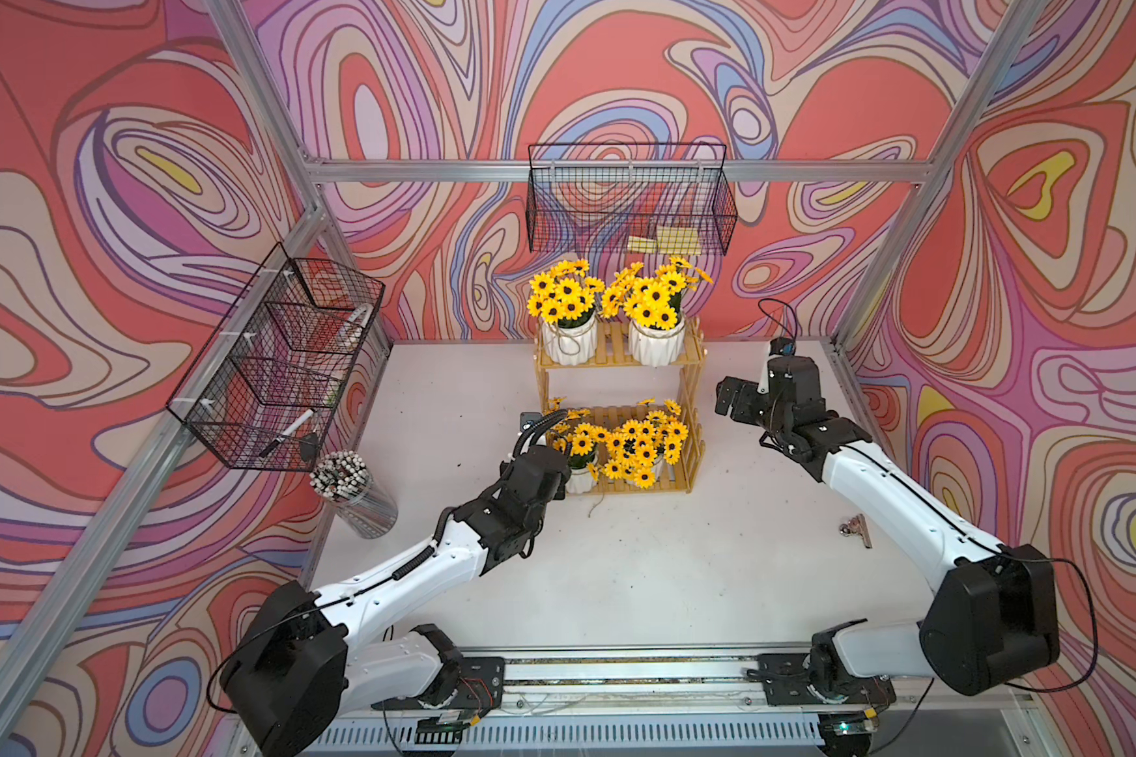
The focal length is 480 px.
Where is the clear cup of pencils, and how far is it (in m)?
(342, 478), 0.771 m
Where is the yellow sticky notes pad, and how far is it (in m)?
(686, 241), 0.847 m
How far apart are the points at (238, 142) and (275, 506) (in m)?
0.61
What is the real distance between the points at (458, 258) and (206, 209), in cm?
46.7
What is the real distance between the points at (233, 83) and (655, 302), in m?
0.75
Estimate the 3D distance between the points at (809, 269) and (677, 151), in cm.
43.8
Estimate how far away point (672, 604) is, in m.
0.83
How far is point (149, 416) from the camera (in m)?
0.60
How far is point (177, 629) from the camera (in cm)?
63.6
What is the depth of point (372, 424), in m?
1.08
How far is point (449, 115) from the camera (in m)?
0.86
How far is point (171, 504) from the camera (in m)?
0.63
